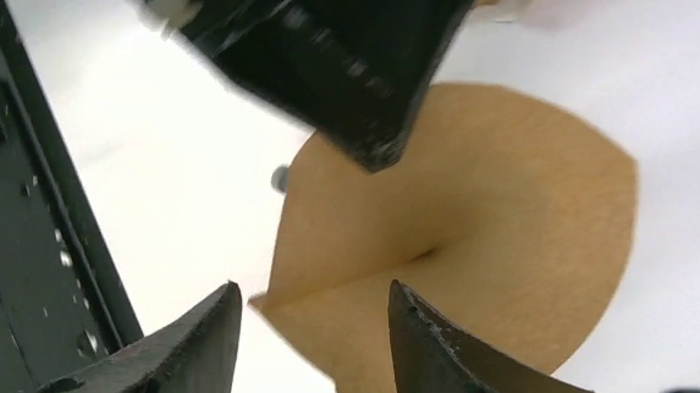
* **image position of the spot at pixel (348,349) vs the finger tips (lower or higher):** lower
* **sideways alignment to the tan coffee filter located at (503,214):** right by 0.066 m
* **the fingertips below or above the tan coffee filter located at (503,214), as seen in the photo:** below
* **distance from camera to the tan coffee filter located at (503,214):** 0.167 m
